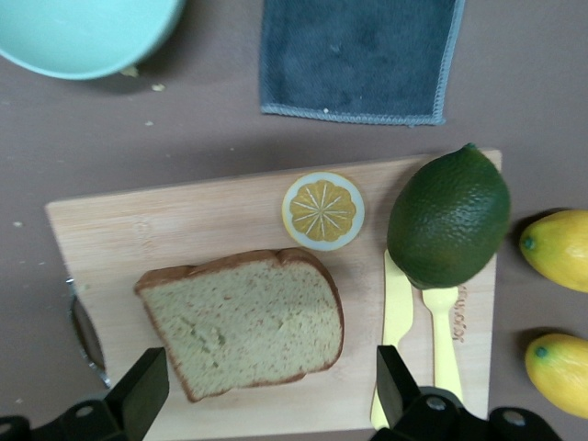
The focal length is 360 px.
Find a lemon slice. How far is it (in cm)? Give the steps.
Pixel: (323, 209)
Edges: (282, 211), (364, 211)
Size in the image = 364 − 282 = 82 px
Physical size ≈ 5.8 cm
Distance = focal length × physical size ÷ size in the image = 360 × 5.8 ÷ 82 = 25.5 cm
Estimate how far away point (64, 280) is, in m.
0.296
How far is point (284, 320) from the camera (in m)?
0.267
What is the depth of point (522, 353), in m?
0.305
